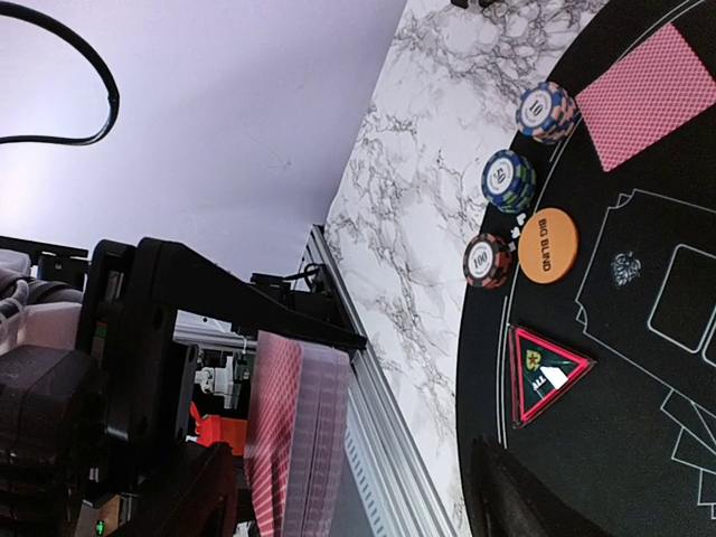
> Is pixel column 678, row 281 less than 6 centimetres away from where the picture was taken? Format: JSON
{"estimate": false}
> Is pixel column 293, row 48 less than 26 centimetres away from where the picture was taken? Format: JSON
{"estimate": false}
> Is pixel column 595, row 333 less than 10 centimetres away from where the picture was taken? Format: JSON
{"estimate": false}
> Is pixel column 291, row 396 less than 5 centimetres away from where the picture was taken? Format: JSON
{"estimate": false}
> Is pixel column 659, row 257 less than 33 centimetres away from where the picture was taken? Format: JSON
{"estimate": true}
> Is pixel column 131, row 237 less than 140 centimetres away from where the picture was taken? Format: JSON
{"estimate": true}
